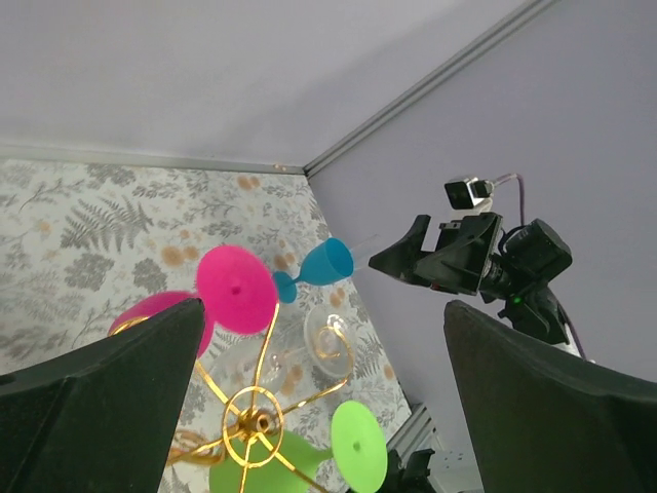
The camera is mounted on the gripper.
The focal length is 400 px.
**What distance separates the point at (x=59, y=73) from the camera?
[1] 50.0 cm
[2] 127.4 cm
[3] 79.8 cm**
[1]

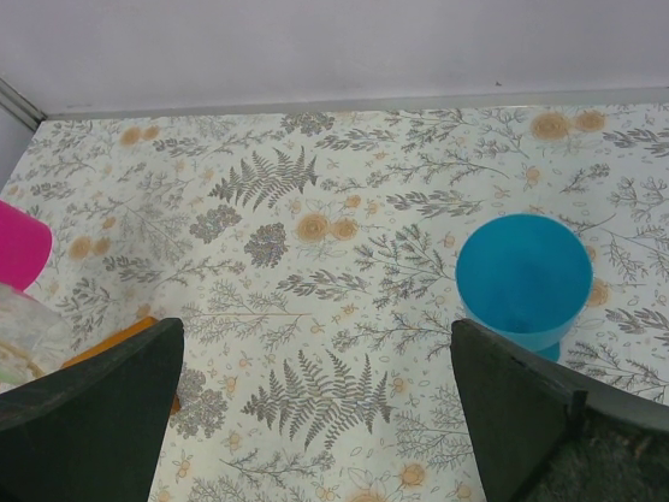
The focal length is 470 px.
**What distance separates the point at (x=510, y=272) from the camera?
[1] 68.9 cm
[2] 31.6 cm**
[2]

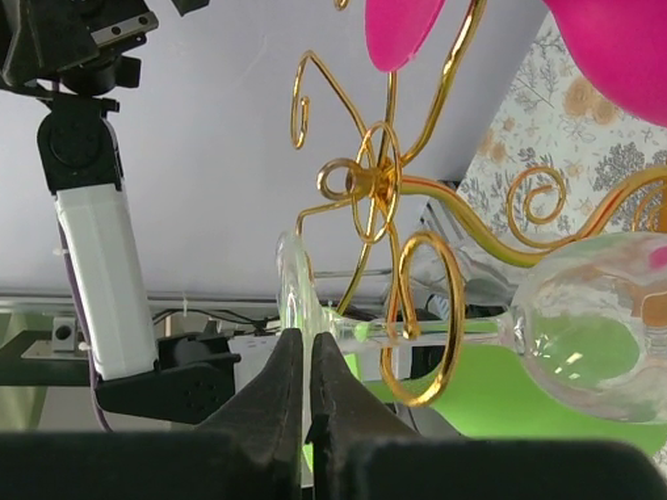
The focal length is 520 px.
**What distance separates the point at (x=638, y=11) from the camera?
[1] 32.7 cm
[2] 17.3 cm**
[2]

